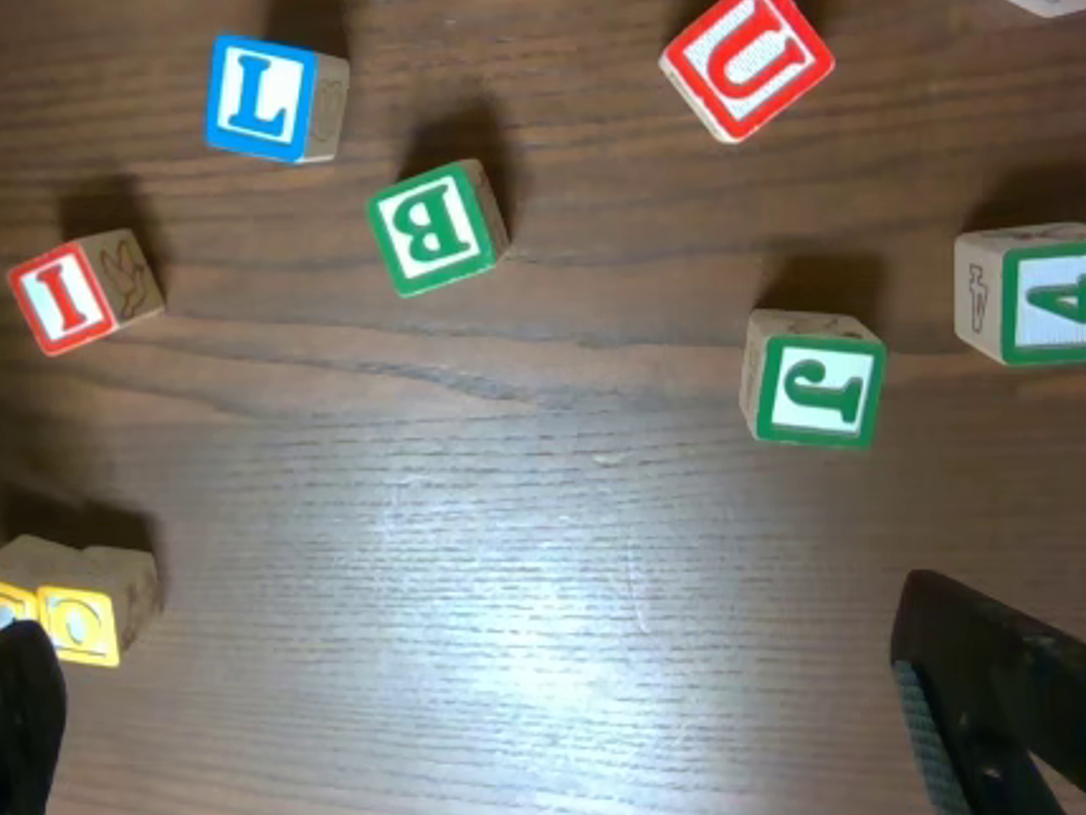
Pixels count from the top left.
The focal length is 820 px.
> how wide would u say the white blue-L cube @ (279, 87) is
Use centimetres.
3.7
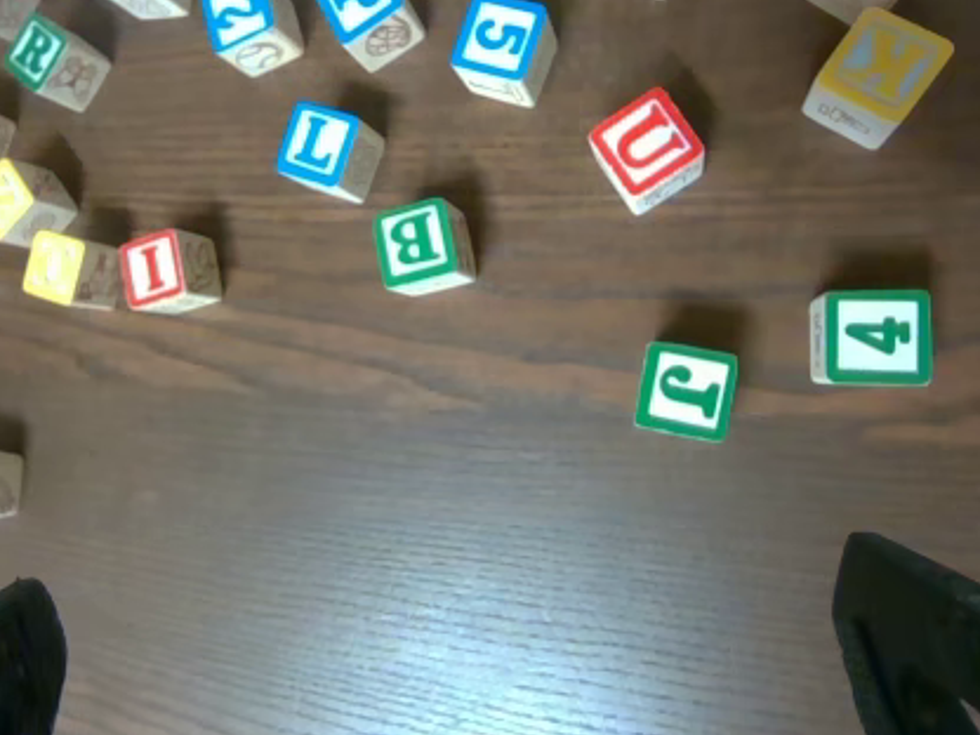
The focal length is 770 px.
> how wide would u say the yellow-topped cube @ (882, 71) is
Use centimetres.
3.0
